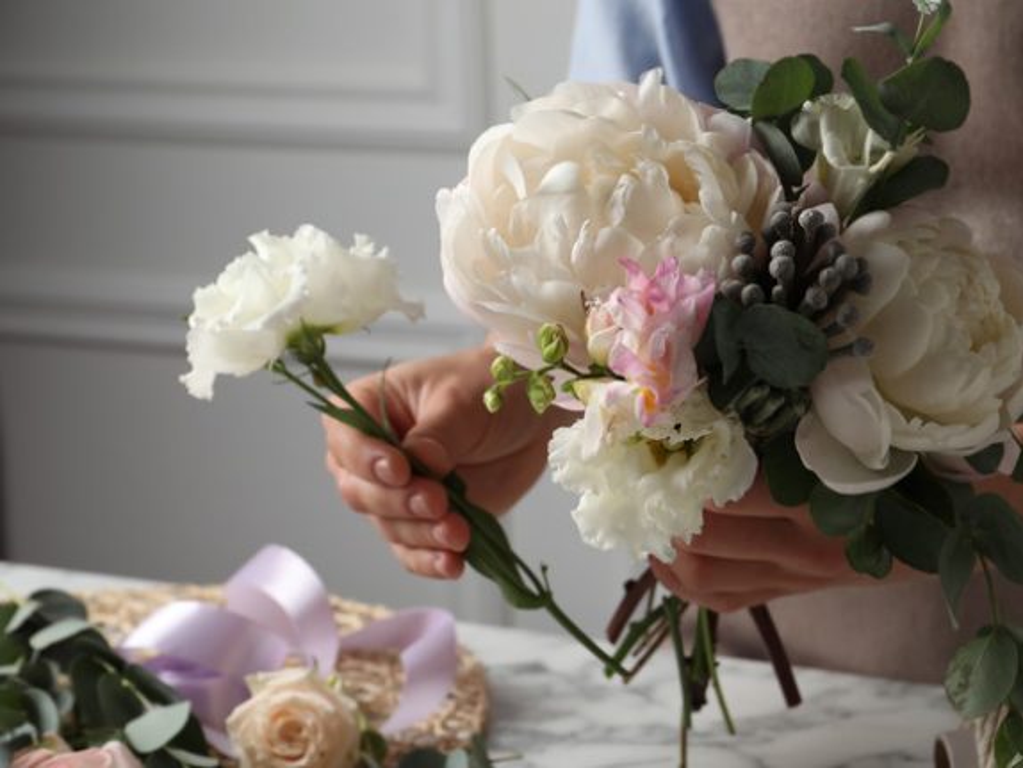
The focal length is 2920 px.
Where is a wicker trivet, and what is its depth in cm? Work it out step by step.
Location: (350, 663)
Opposite edges: (79, 596), (485, 713)
Apparent span = sqrt((485 - 79)^2 + (713 - 596)^2) = 423 px
Actual span ≈ 17.1 cm
Depth = focal length * actual span / apparent span = 2920 * 17.1 / 423 = 118.0 cm
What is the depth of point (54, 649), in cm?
111.2
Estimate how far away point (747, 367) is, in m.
0.866
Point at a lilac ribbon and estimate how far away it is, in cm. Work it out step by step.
Location: (278, 637)
Opposite edges: (129, 637), (453, 647)
Apparent span = sqrt((453 - 129)^2 + (647 - 637)^2) = 324 px
Actual span ≈ 12.9 cm
Depth = focal length * actual span / apparent span = 2920 * 12.9 / 324 = 116.3 cm
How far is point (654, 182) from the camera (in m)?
0.858
